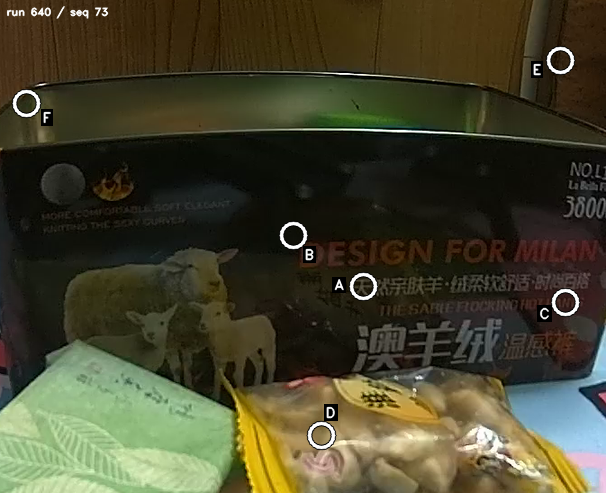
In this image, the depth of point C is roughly 22cm.
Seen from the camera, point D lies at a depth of 16cm.
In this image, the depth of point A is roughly 20cm.
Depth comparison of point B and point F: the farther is point F.
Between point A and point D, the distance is 5cm.
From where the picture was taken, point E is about 40cm away.
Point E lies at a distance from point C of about 24cm.
